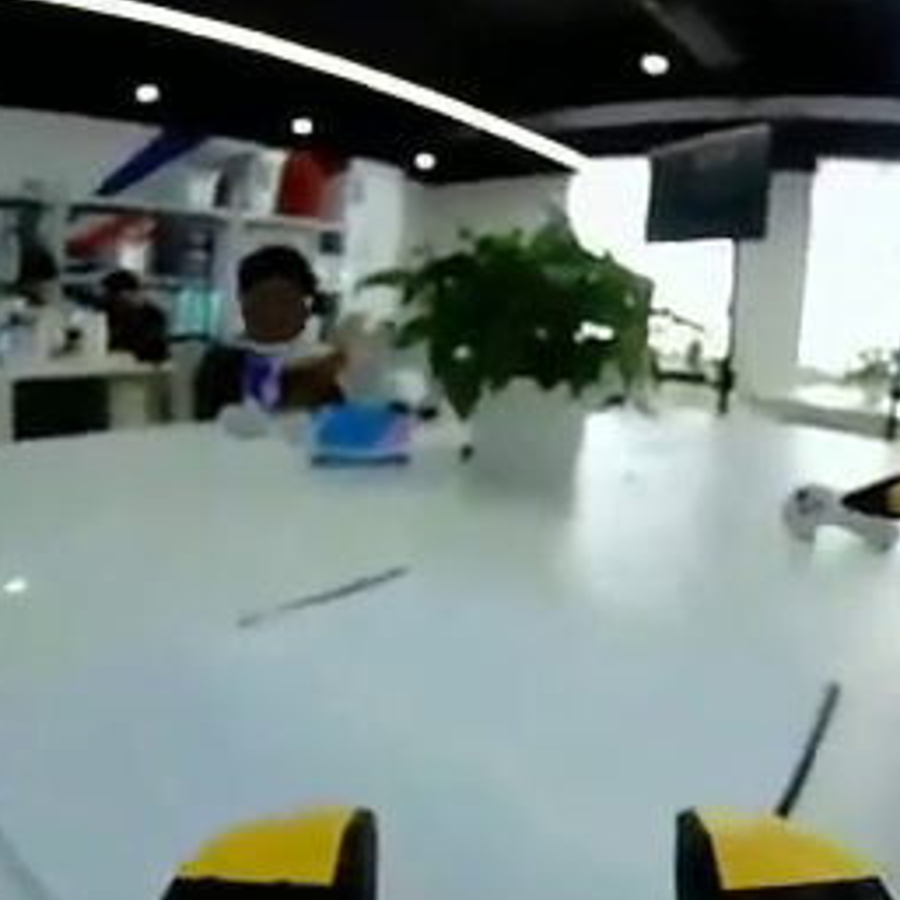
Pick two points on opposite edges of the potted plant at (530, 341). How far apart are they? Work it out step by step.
Real span ~ 25.6 cm
Edges: (442, 395), (640, 275)
Span in pixels = sqrt((640 - 442)**2 + (395 - 275)**2) = 232 px
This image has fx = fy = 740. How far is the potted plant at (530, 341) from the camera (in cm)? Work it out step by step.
Depth = focal length * real span / span in pixels = 740 * 25.6 / 232 = 81.7 cm
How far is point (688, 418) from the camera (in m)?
1.79
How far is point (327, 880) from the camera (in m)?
0.09
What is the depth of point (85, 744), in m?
0.27
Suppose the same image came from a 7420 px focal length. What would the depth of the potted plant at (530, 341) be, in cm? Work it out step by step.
Depth = focal length * real span / span in pixels = 7420 * 25.6 / 232 = 818.8 cm
